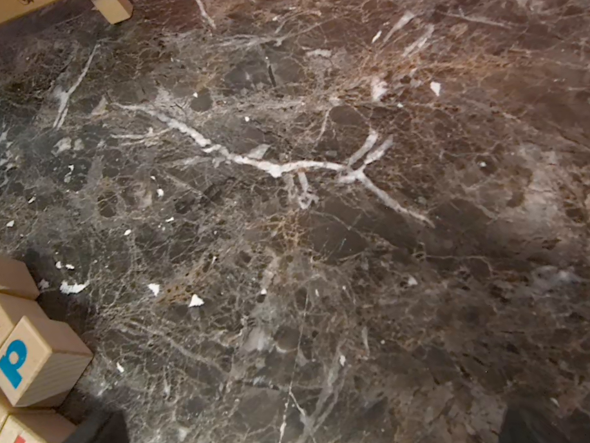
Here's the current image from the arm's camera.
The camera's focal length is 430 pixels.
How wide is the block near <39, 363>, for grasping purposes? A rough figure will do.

4 centimeters

